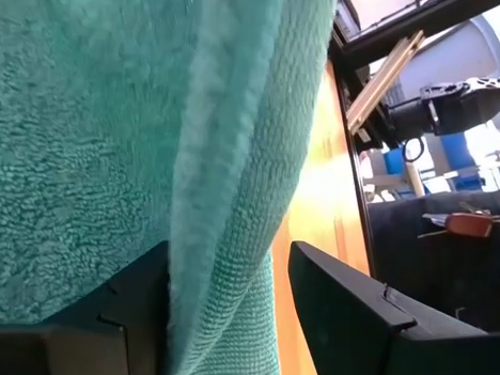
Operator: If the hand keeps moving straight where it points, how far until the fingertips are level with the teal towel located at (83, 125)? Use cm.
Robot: 2.5 cm.
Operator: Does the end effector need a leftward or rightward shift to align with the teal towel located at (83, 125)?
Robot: Left.
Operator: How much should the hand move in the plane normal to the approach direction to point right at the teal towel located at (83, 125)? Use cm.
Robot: Left 5.1 cm; up 3.6 cm.
